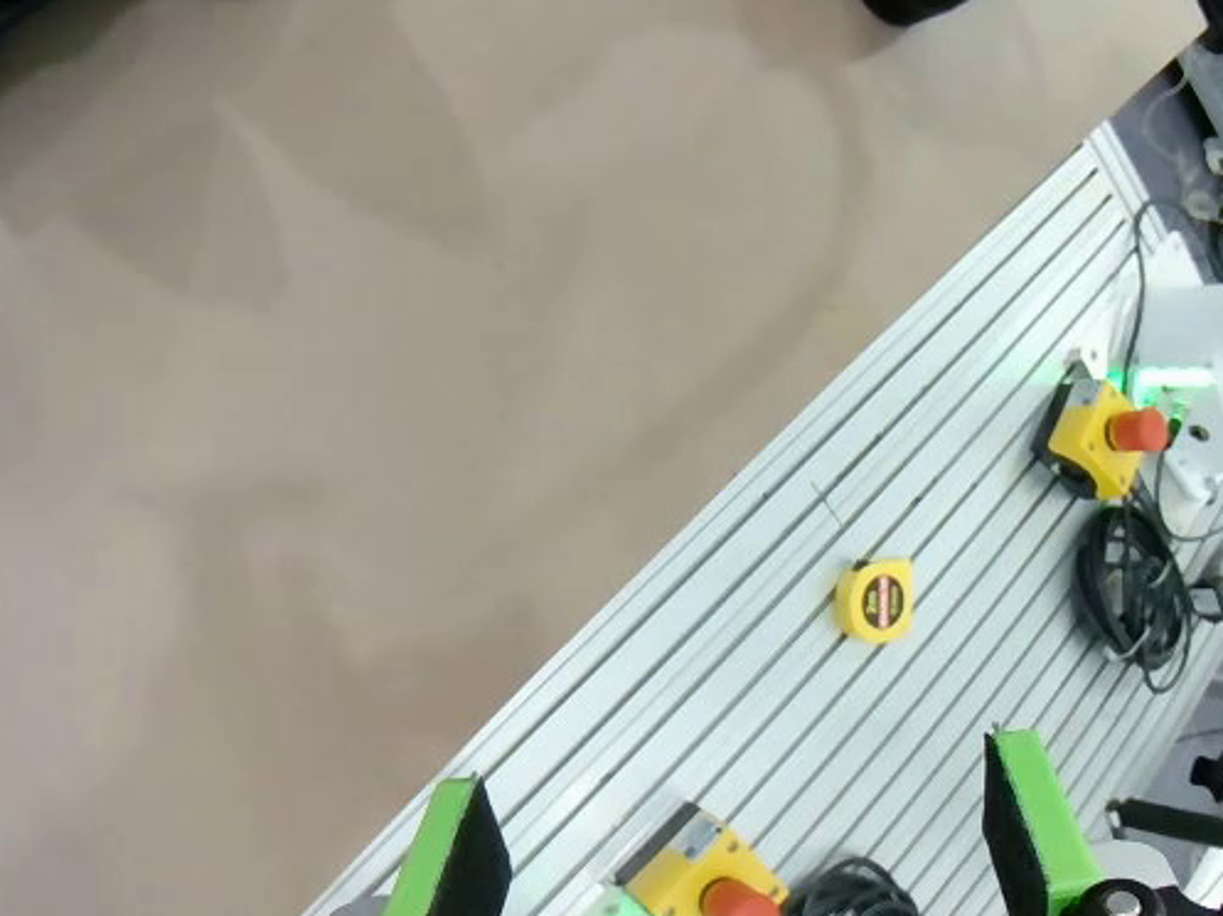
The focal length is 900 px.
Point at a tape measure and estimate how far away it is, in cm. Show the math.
Pixel: (877, 589)
Edges: (873, 562), (873, 641)
Span in the image = 641 - 562 = 79 px
Actual span ~ 5.6 cm
Distance from the camera = focal length * actual span / span in the image = 900 * 5.6 / 79 = 63.8 cm
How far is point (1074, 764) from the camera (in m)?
0.79
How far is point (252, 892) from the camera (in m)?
0.33
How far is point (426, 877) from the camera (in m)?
0.11
